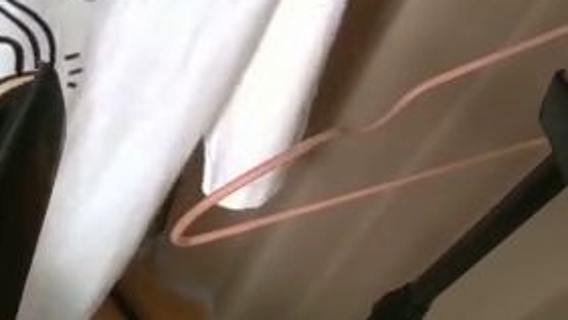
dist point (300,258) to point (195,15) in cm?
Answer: It's about 54.0 cm.
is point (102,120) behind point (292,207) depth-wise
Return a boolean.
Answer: False
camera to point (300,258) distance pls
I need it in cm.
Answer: Looks like 101.0 cm.
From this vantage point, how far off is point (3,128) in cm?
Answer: Maybe 12.5 cm.
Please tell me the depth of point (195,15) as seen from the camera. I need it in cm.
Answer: About 55.4 cm.
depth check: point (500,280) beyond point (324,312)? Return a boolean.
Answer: False
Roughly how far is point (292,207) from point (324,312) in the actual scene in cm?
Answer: 26.2 cm or so.
